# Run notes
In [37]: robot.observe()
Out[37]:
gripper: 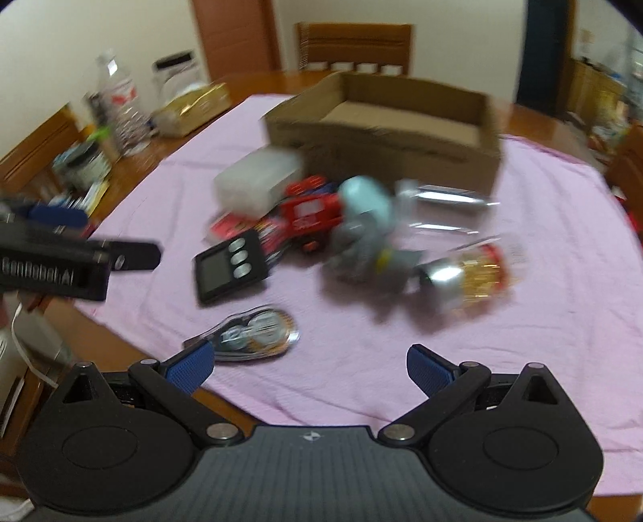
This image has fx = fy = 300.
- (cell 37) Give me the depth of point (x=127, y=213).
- The camera is 13.3 inches from point (x=127, y=213).
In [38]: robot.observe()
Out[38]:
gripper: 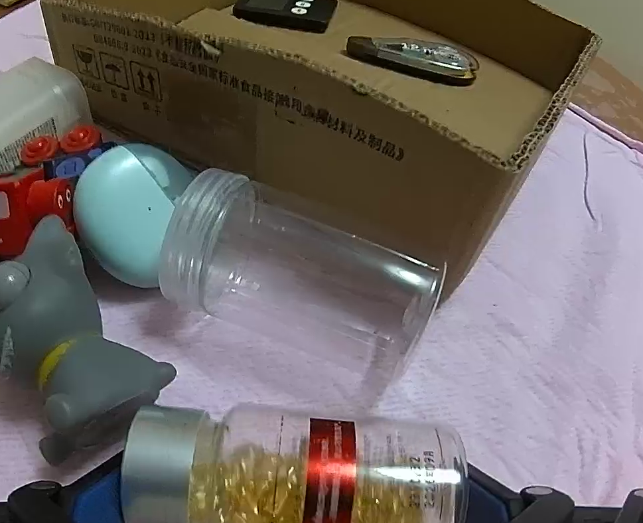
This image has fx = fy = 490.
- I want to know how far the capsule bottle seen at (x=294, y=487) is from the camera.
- About 4.0 inches.
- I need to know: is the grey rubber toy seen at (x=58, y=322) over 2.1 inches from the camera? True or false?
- true
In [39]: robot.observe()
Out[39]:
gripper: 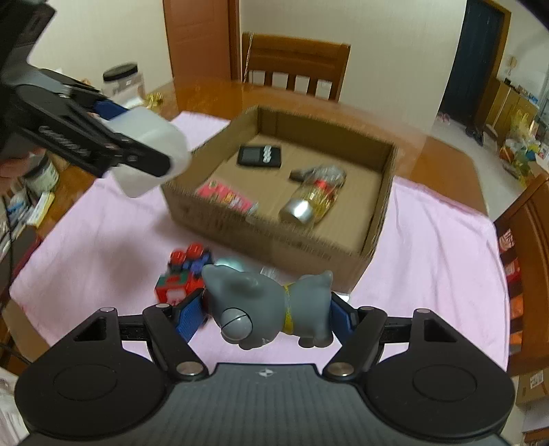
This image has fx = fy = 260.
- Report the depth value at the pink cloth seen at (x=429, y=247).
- Estimated at 12.3 inches.
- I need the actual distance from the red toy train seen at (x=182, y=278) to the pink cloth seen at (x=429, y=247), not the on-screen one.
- That's roughly 12.8 inches.
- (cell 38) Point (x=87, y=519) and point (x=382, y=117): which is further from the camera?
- Point (x=382, y=117), I'd say.
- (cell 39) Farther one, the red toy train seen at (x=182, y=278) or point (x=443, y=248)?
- Point (x=443, y=248), I'd say.
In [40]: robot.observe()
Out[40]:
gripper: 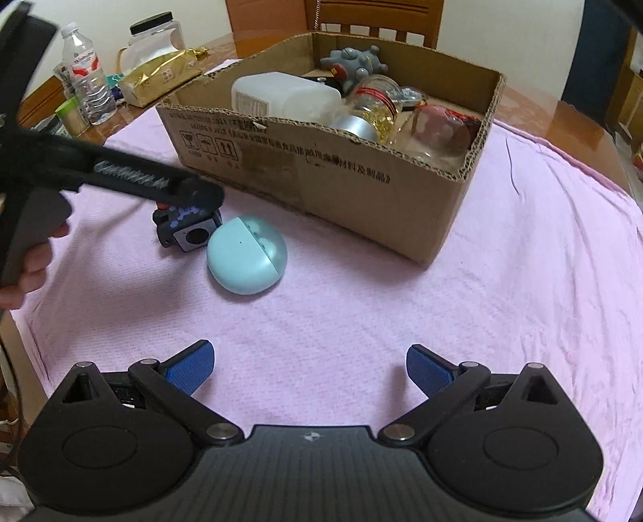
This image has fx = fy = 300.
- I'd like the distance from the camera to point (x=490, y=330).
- 6.3 inches, roughly.
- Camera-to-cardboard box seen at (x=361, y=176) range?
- Depth: 6.0 inches.
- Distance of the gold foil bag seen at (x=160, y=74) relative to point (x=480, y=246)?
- Roughly 20.4 inches.
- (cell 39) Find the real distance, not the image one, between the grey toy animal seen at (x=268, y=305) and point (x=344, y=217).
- They're about 9.8 inches apart.
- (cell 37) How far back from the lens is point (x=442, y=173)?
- I'd estimate 9.8 inches.
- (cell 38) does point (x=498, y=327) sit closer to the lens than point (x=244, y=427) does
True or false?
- false
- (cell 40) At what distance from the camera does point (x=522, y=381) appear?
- That's 2.7 inches.
